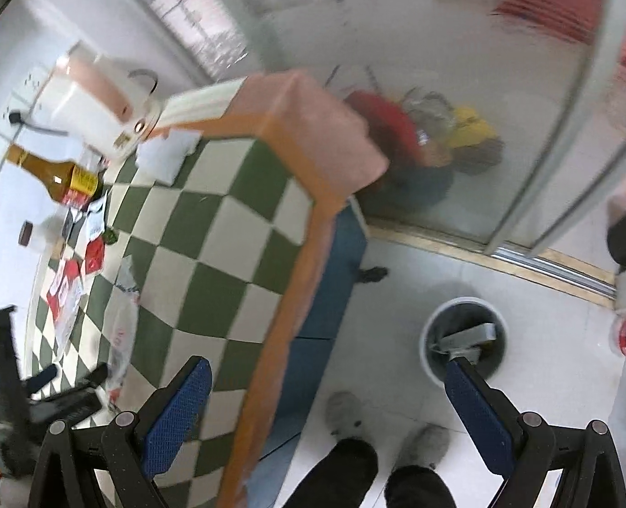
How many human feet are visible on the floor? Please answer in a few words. Two feet
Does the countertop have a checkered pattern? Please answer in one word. Yes
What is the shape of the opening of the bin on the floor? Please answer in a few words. Round
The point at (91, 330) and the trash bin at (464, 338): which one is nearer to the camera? The point at (91, 330)
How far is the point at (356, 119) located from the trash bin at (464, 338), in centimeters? 63.0 centimetres
